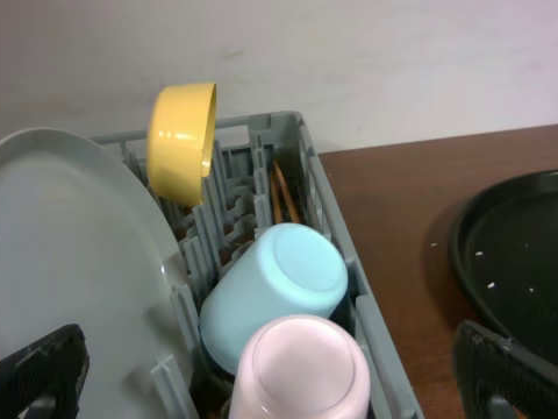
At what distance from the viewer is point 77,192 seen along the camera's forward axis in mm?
245

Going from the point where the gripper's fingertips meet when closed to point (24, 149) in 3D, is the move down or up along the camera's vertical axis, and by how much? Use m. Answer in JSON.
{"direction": "up", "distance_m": 0.066}

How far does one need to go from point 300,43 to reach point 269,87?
7.7 cm

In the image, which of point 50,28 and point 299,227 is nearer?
point 299,227

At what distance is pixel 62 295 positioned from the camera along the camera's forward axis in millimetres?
205

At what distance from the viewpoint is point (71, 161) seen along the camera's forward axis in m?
0.240

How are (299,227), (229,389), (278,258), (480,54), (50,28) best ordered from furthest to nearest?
(480,54), (50,28), (229,389), (299,227), (278,258)

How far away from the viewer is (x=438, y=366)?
0.886ft

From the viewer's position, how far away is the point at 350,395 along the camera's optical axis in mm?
151

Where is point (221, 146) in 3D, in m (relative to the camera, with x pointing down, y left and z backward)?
(-0.086, 0.079, -0.515)

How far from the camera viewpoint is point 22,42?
522 mm

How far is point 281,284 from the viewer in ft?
0.629

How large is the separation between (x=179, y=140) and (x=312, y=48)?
1.057ft

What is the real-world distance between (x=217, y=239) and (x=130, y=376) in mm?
186

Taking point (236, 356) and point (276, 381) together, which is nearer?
point (276, 381)

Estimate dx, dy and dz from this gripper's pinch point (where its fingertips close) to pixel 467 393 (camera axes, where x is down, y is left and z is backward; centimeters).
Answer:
(1.0, -4.8, 0.6)

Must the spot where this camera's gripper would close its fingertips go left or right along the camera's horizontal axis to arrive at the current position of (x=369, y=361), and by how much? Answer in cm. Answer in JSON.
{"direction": "right", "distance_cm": 4.6}

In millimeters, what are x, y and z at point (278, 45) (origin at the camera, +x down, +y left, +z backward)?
(-234, 1, -540)

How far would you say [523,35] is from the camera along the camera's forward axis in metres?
0.545

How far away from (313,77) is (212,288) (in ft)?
1.239

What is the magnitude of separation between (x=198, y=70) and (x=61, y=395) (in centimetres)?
53.4

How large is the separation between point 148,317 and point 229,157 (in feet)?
0.974

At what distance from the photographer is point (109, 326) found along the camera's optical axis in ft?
0.760

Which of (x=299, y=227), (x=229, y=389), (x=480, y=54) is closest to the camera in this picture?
(x=299, y=227)

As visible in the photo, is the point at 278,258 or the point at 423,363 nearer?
the point at 278,258

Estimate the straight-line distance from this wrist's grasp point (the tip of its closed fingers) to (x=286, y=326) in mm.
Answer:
82

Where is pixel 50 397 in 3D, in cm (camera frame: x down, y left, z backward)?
(4.1, 5.0, -8.1)
